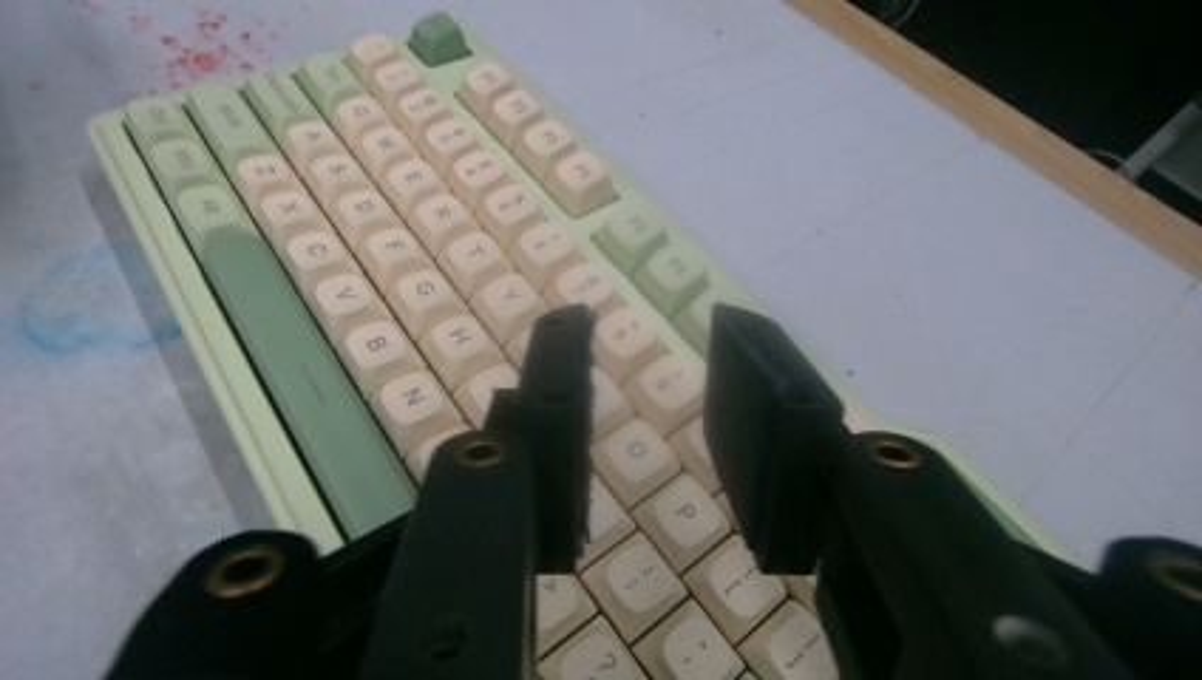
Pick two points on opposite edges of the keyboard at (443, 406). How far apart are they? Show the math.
Physical size ~ 13.6 cm
Opposite edges: (261, 494), (724, 272)
Size in pixels = sqrt((724 - 261)**2 + (494 - 272)**2) = 513 px
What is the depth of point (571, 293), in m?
0.17
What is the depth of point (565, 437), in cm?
7.9
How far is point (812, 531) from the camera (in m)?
0.08
